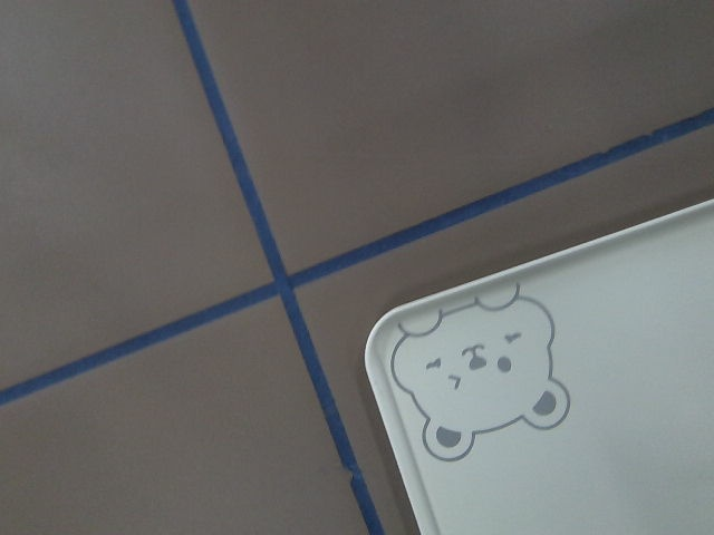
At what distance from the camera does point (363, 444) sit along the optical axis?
1.188 feet

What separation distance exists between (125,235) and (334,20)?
21.4cm

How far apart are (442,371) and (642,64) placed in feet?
0.826

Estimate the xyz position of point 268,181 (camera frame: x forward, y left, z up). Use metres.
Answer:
(0.368, 0.063, 0.063)

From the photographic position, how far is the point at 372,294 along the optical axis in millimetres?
363

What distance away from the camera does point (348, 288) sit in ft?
1.195

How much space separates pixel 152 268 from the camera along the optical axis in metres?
0.372

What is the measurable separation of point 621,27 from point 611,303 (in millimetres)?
190

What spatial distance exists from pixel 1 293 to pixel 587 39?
0.455 meters

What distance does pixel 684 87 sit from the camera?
35.3 centimetres

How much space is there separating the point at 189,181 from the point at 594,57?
0.295 meters

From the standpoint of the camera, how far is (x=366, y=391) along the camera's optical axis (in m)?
0.362

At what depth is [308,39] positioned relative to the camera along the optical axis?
367mm

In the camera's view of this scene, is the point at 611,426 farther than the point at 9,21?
No

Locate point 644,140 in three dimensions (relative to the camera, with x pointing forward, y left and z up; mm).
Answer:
(354, -196, 89)

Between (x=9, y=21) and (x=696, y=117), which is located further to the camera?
(x=9, y=21)

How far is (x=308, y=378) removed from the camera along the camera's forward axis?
1.197ft

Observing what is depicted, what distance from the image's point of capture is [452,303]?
1.176 ft

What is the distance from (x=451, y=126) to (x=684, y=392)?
0.241 meters

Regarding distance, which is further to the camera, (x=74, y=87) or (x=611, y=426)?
(x=74, y=87)

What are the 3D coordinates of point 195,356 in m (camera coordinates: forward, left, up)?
(0.369, 0.115, -0.061)
